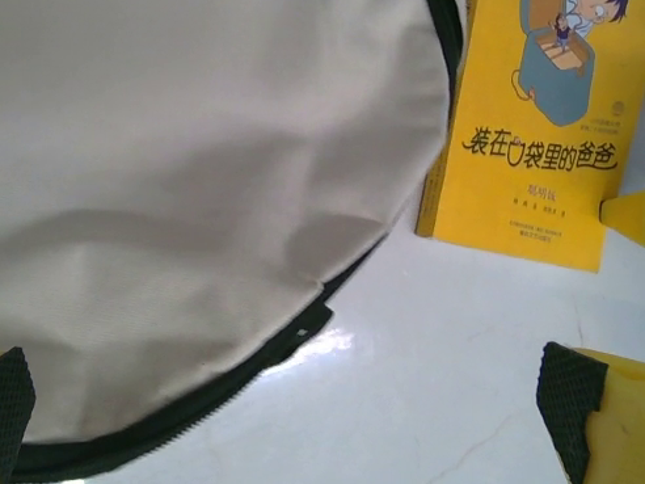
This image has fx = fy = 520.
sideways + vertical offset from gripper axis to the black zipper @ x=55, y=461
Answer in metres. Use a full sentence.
Move the gripper 0.059 metres to the left and 0.051 metres down.
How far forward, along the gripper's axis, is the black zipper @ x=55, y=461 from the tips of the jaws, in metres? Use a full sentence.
Counting only the direction the gripper points, the black zipper @ x=55, y=461 is ahead of the jaw tips by 0.019 metres.
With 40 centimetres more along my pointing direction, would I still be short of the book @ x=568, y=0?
No
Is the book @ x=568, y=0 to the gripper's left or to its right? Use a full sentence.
To center on the book @ x=568, y=0, the arm must translate right.
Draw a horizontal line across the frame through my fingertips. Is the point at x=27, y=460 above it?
No.
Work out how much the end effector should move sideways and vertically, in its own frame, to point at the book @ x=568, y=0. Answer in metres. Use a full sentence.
It's 0.166 metres to the right and 0.040 metres up in the gripper's frame.
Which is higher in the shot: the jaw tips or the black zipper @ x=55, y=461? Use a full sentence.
In the shot, the jaw tips appear higher than the black zipper @ x=55, y=461.
